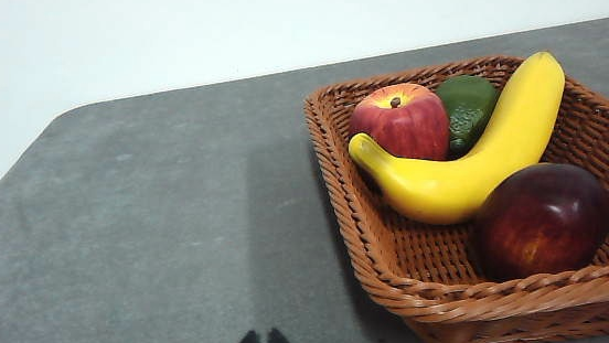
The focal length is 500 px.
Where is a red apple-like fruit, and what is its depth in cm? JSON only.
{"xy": [404, 116], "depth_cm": 33.1}
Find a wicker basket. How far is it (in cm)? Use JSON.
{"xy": [414, 267], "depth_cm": 30.0}
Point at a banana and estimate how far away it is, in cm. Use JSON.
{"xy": [428, 191], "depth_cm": 29.8}
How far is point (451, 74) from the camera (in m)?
0.43
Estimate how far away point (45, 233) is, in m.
0.42
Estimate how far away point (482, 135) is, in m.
0.35
